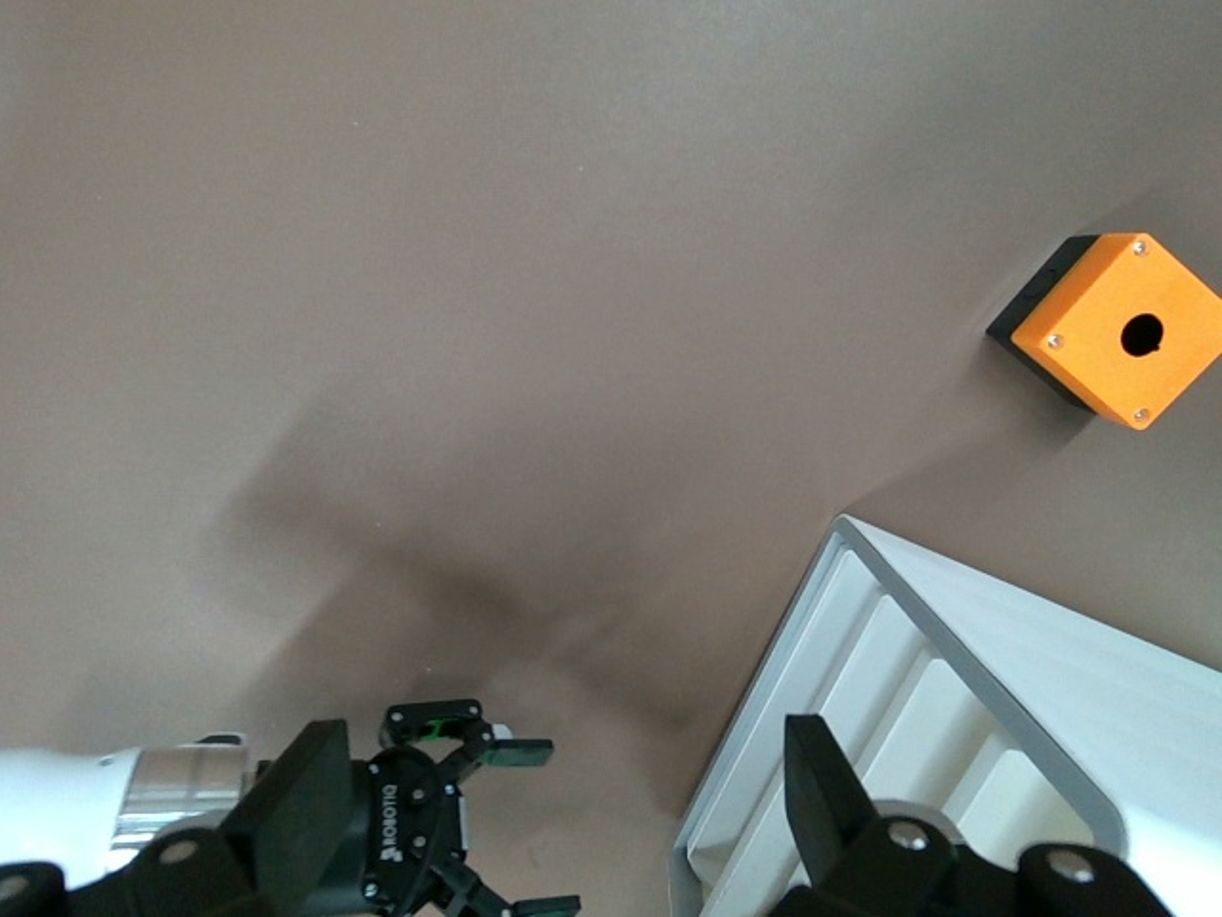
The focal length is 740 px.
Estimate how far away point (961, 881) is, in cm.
9.9
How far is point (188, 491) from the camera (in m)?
0.483
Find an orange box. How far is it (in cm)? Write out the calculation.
Location: (1117, 331)
Edges: (1045, 262), (1187, 389)
Size in pixels = sqrt((1187 - 1045)^2 + (389 - 262)^2) = 191 px
Actual size: about 10.0 cm
Distance = focal length * actual size / size in pixels = 740 * 10.0 / 191 = 38.7 cm
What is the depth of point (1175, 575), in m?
0.477
